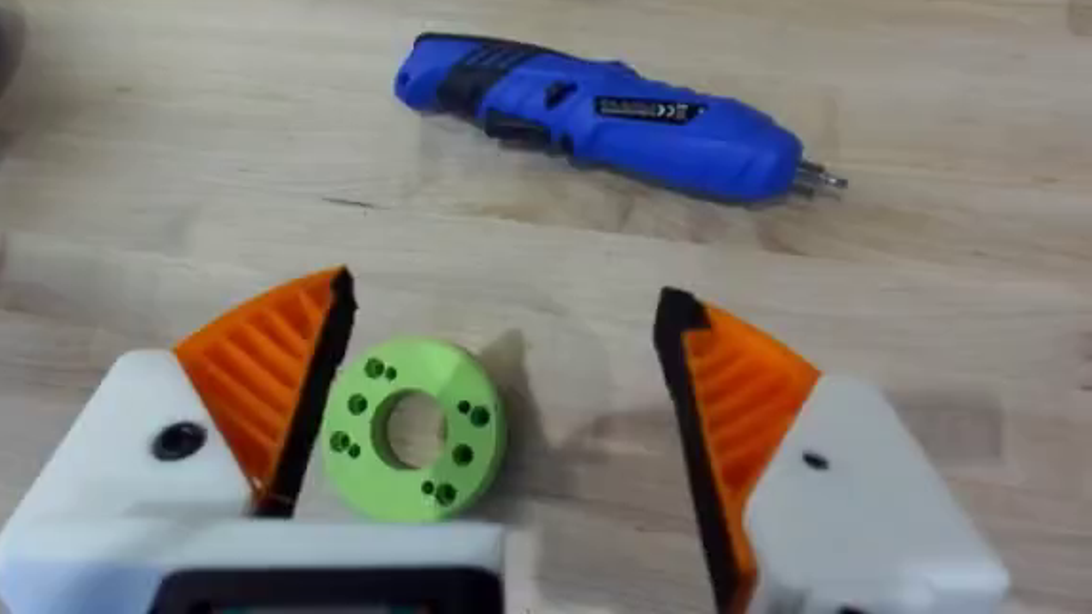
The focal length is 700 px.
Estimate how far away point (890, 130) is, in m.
0.343
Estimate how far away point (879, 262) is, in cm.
32.8
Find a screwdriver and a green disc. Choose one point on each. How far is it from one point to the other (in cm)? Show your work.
Screwdriver: pixel (606, 109), depth ≈ 32.7 cm
Green disc: pixel (410, 431), depth ≈ 34.4 cm
Difference in the image plane ≈ 18.2 cm
Depth difference = 34.4 − 32.7 = 1.7 cm
Total distance = √(difference in the image plane² + depth difference²) = √(18.2² + 1.7²) = 18.3 cm
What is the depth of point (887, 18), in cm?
35.8
